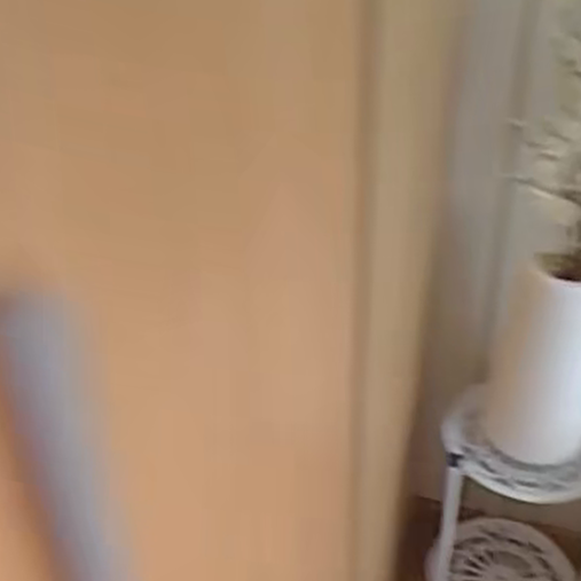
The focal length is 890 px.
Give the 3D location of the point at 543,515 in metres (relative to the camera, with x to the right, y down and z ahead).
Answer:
(0.427, 0.378, 1.470)

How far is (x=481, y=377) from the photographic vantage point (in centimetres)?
127.0

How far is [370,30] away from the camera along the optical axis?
512 millimetres

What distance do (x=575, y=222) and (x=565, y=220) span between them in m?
0.03

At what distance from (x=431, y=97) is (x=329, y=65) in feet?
0.27

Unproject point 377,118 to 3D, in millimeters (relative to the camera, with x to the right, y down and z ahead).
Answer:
(60, -117, 622)

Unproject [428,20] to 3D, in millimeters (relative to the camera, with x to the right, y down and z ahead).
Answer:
(76, -148, 501)

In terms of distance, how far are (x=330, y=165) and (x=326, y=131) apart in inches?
1.68

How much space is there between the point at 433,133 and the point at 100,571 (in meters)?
0.40

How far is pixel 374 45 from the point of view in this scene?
52.8 cm

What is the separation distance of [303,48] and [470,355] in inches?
29.99

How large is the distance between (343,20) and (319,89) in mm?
93

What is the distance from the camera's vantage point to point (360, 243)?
30.42 inches

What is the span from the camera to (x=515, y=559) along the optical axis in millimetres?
1394

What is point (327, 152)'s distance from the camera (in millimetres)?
668

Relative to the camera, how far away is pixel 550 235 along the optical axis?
3.280 ft

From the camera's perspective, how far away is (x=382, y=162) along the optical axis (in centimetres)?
67.9

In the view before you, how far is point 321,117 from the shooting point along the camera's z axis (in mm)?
628
